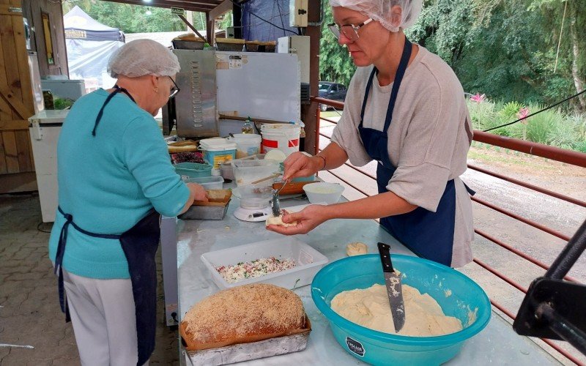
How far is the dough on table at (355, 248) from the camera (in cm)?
168.5
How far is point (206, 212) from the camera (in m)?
2.072
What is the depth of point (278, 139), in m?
3.160
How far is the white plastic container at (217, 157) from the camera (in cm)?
286.9
